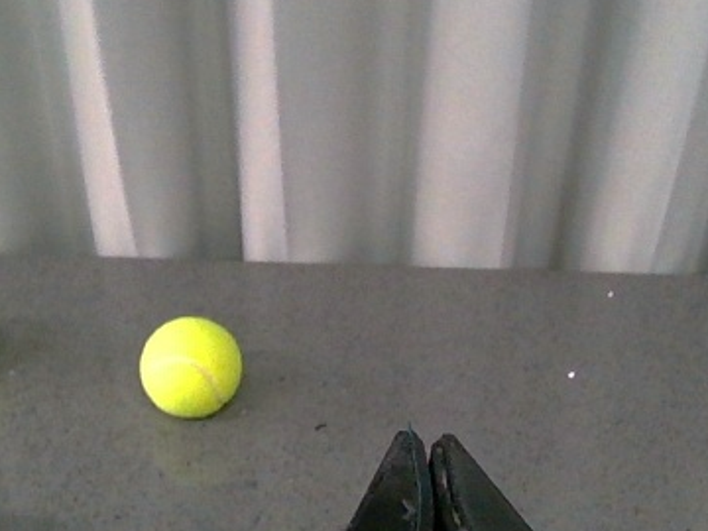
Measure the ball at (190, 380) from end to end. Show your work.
Physical size ≈ 6.7 cm
Endpoints: (190, 317), (190, 417)
Size in the image = 417 − 317 = 100 px
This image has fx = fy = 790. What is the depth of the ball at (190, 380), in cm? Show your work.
Distance from the camera = focal length × physical size / size in the image = 790 × 6.7 / 100 = 52.9 cm
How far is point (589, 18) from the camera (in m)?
0.636
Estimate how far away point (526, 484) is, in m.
0.485
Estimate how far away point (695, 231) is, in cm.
71.9
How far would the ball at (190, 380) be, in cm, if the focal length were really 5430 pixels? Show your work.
Distance from the camera = focal length × physical size / size in the image = 5430 × 6.7 / 100 = 363.8 cm
